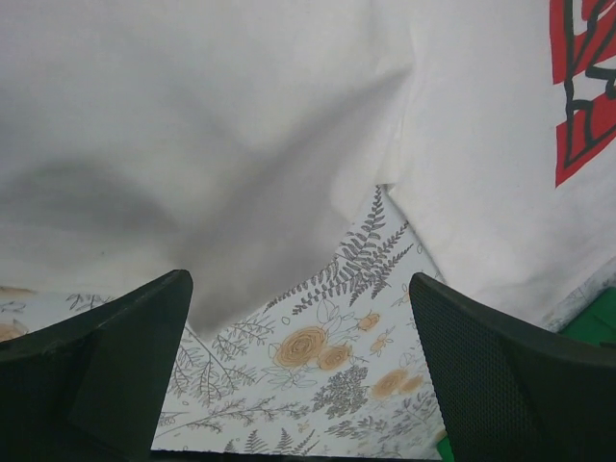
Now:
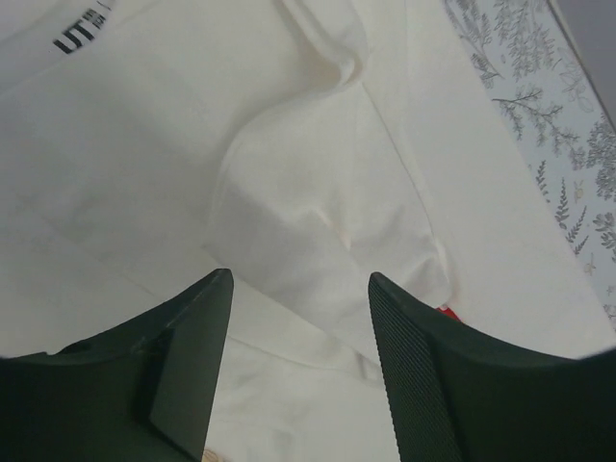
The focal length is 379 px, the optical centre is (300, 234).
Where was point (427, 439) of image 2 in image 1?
on the gripper
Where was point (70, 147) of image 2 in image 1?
out of view
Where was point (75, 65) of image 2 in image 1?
out of view
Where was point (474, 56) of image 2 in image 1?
out of view
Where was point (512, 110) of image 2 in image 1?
out of view
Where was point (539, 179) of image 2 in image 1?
out of view
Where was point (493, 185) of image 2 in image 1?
out of view
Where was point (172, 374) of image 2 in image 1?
on the gripper
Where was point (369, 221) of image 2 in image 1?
out of view
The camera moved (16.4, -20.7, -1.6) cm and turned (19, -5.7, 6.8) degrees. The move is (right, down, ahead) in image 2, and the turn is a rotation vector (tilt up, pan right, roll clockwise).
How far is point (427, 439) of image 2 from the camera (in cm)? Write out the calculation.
Same point in image 1: it moves with the camera, so can't triangulate
Depth: about 8.2 cm
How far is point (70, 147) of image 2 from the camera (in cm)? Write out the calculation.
Same point in image 1: out of view, so can't triangulate
Depth: about 15.5 cm
